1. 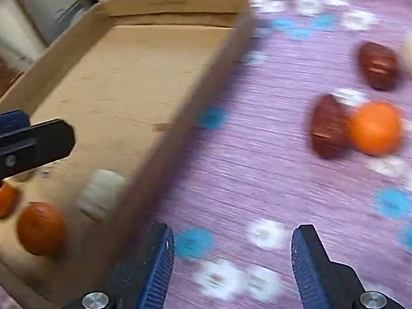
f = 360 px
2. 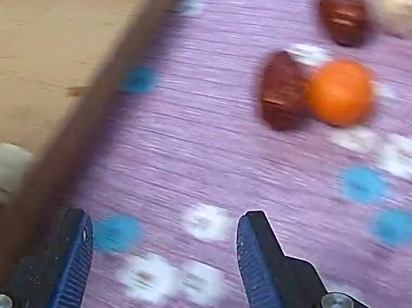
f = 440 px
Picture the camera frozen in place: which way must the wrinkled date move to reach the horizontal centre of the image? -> left
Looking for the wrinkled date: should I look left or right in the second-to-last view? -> right
